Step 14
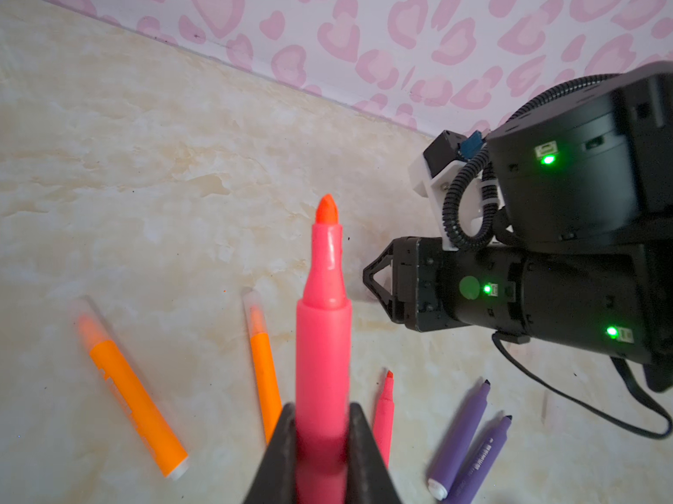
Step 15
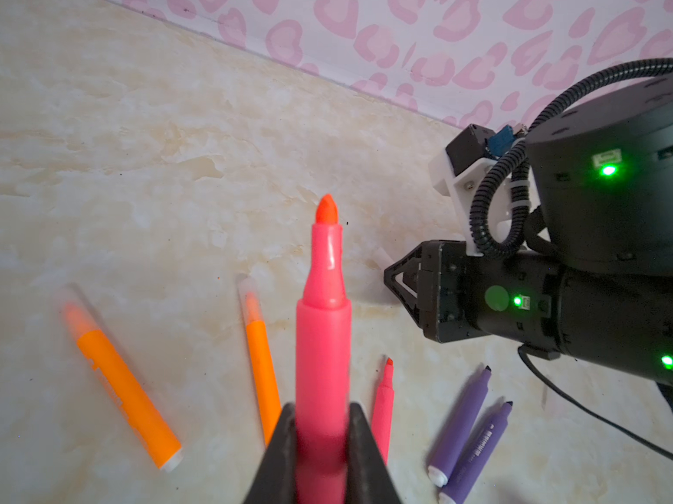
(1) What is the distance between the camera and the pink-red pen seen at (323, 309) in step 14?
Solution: 7.2 cm
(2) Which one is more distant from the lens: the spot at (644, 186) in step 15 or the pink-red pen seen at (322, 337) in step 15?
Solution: The spot at (644, 186) in step 15
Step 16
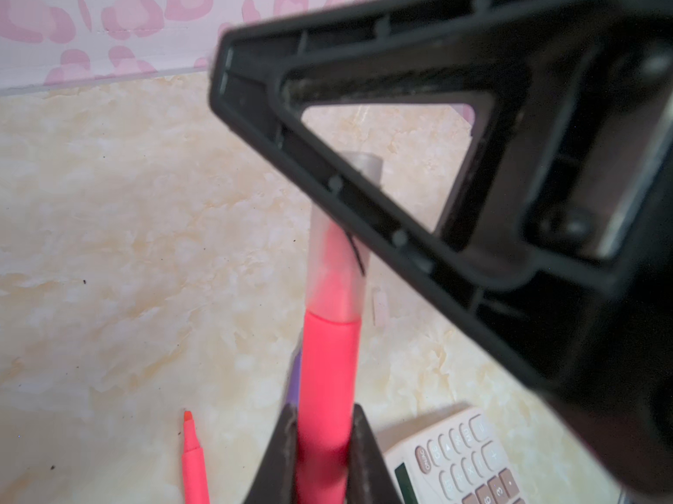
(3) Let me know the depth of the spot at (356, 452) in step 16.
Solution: 6.7 cm
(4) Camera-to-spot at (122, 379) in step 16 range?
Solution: 22.1 cm
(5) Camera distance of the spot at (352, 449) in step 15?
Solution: 6.9 cm
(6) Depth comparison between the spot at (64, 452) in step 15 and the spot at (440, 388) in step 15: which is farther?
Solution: The spot at (440, 388) in step 15
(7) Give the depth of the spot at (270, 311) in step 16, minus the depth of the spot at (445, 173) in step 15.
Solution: 5.5 cm
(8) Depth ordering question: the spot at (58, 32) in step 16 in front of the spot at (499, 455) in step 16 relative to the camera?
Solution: No
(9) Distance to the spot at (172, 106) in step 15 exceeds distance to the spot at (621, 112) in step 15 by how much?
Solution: 19.8 cm
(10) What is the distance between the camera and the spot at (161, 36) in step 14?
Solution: 41.2 cm
